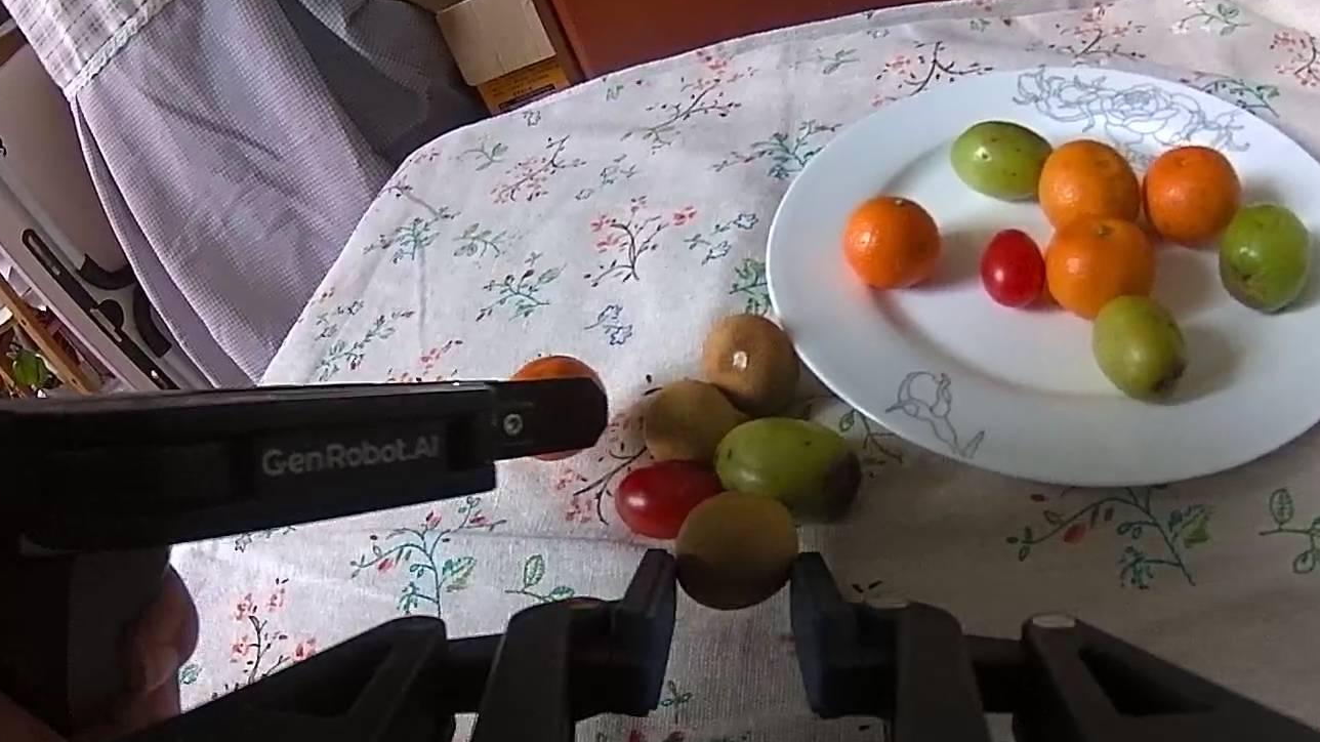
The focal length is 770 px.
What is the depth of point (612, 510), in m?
0.215
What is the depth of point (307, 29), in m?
0.461
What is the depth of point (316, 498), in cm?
9.7
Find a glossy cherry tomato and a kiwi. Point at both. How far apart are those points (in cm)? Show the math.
Glossy cherry tomato: pixel (655, 498), depth: about 19.3 cm
Kiwi: pixel (751, 360), depth: about 20.9 cm
Difference across the image: about 4.4 cm
Depth difference = 20.9 - 19.3 = 1.6 cm
Distance = sqrt(difference across the image^2 + depth difference^2) = sqrt(4.4^2 + 1.6^2) = 4.7 cm
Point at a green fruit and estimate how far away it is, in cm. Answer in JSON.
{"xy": [1264, 257], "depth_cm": 16.9}
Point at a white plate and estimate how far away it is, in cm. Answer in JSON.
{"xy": [980, 382], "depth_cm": 19.5}
